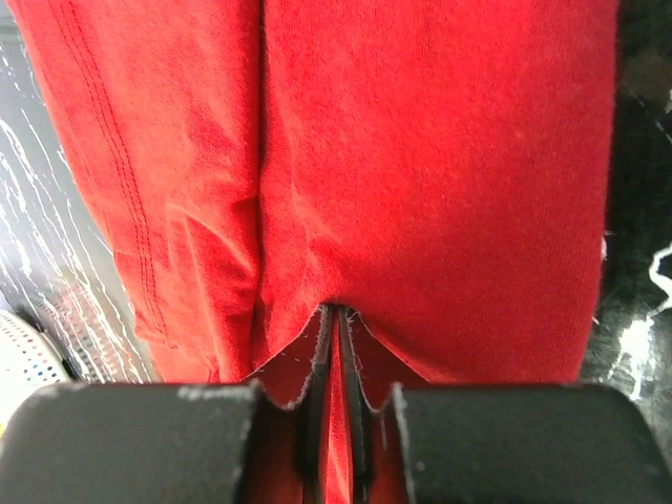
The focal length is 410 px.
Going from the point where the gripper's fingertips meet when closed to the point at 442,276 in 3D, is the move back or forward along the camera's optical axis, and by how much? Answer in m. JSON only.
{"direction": "back", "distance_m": 0.038}

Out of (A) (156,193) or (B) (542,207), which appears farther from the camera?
(A) (156,193)

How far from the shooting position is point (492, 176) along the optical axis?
9.5 cm

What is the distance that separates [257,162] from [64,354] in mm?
546

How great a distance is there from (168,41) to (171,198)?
60 mm

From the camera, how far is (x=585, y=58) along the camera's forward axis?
77 millimetres

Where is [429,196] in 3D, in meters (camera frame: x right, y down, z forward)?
(0.023, -0.015, 0.106)

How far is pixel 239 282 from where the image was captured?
0.529ft

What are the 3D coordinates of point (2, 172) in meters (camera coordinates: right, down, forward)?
(-0.282, -0.070, 0.339)

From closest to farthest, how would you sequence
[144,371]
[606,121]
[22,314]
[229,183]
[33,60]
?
[606,121] → [229,183] → [33,60] → [144,371] → [22,314]

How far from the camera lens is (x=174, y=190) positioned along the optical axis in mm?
167

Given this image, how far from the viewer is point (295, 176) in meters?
0.128

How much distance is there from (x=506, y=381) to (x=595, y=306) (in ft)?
0.104

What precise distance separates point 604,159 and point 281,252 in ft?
0.336

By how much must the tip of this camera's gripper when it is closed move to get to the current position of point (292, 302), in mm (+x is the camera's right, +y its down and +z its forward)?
(-16, -2, 6)

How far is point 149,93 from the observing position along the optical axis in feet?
0.507

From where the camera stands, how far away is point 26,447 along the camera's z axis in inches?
1.23

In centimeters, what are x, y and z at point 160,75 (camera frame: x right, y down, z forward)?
(-6.5, -6.5, 14.7)

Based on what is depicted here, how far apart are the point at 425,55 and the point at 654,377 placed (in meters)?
0.093

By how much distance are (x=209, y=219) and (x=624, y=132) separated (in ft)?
0.413

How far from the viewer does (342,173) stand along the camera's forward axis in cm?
11.7

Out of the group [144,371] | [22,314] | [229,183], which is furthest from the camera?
[22,314]

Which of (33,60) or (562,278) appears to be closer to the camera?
(562,278)

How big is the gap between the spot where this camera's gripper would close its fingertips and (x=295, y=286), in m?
0.017

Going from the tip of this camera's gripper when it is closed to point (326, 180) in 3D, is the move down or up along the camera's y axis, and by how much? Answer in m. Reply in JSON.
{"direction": "up", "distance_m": 0.042}

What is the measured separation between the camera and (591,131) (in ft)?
0.265
